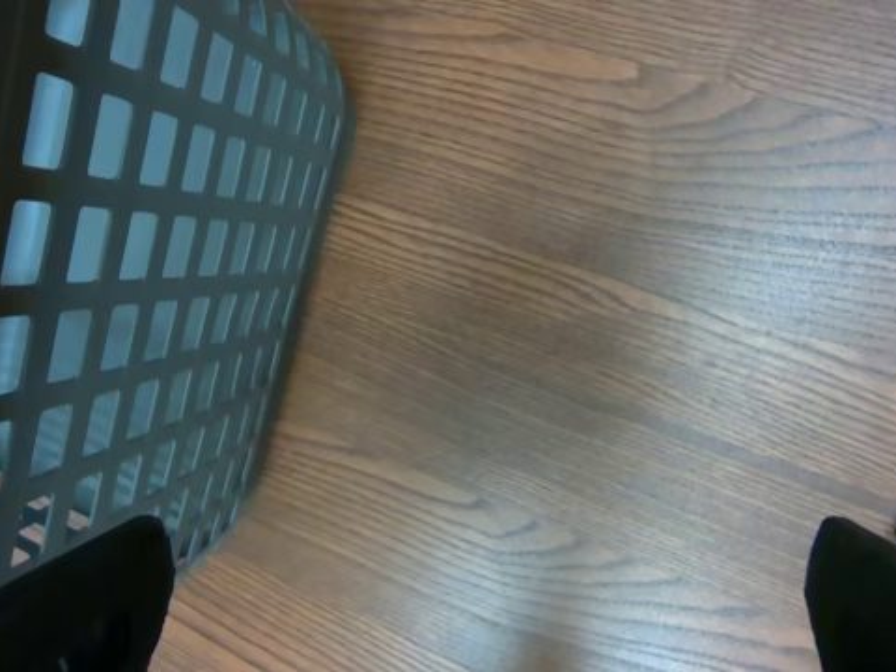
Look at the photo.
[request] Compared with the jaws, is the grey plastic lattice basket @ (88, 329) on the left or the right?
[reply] Left
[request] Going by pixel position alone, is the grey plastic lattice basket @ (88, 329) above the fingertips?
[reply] Yes
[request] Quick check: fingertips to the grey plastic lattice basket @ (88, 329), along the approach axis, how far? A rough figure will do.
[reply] 12cm
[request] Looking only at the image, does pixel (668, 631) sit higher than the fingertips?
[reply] No
